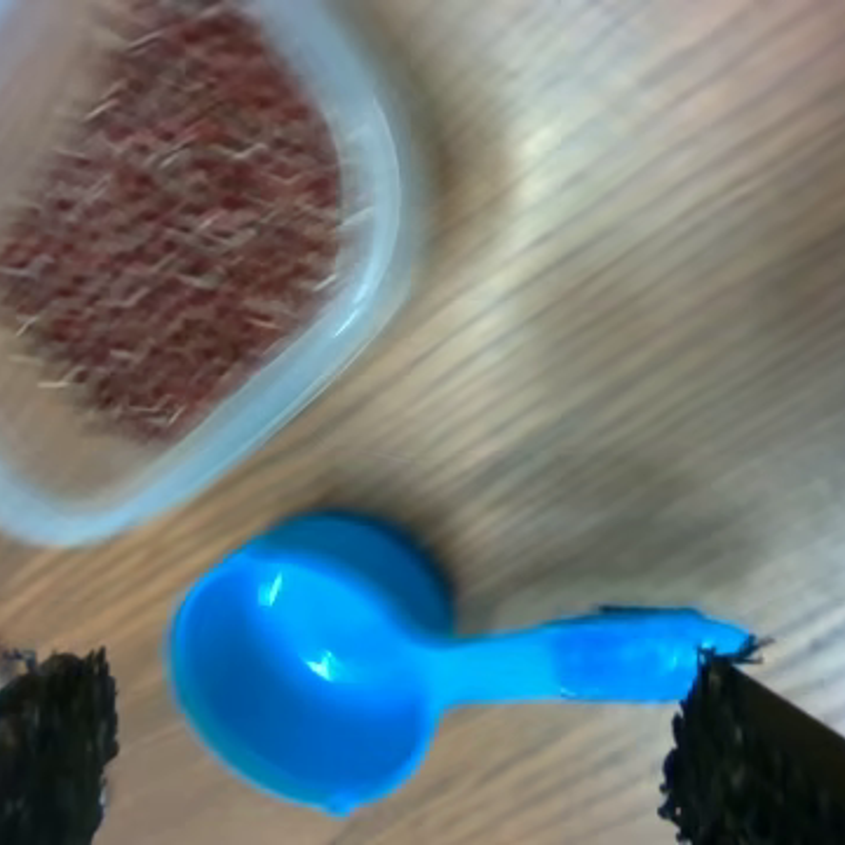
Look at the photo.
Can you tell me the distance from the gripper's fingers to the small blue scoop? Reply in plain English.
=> Distance from the claw tips to the small blue scoop is estimated at 0.172 m.
